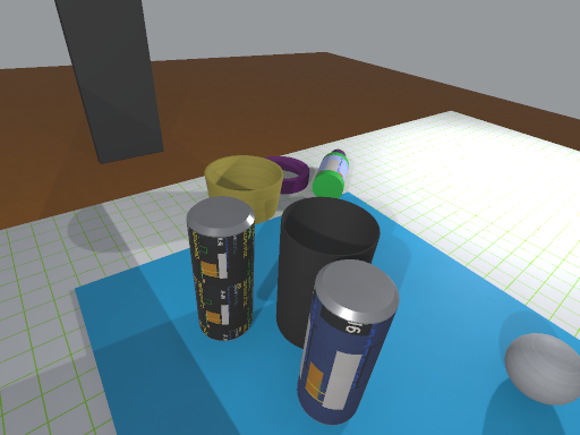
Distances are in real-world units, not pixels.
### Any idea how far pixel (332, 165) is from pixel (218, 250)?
approximately 13 inches

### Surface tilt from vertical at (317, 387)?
approximately 0 deg

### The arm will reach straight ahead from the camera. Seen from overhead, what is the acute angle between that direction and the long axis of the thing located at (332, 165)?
approximately 11 deg

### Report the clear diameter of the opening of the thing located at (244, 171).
approximately 4 inches

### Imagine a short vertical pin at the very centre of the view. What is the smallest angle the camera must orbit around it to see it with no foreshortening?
approximately 35 deg

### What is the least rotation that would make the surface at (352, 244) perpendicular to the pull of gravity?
approximately 89 deg

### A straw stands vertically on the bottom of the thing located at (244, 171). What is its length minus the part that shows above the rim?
approximately 2 inches

